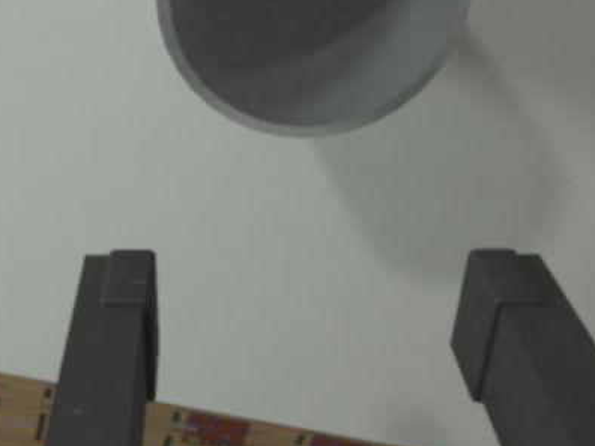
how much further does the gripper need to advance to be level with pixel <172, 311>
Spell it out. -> Twelve centimetres.
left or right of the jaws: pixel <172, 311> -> Left.
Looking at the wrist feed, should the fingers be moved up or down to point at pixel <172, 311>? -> Down.
